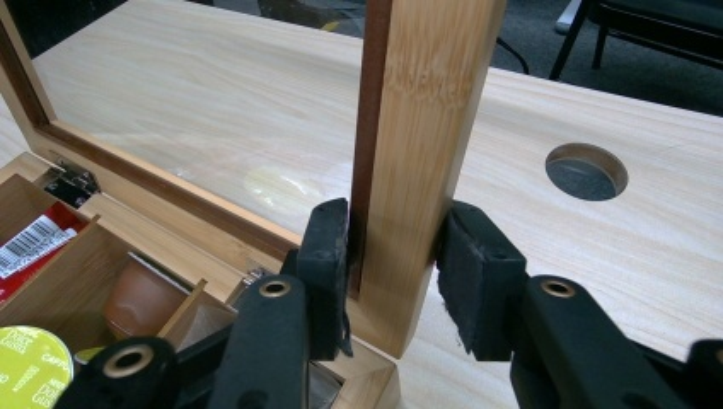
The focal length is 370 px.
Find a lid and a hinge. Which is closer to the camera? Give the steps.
Lid: pixel (196, 99), depth: about 33.3 cm
Hinge: pixel (70, 184), depth: about 18.7 cm
Comparison: 18.7 < 33.3
Answer: hinge
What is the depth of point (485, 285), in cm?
7.2
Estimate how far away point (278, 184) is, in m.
0.27
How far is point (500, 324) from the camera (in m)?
0.07
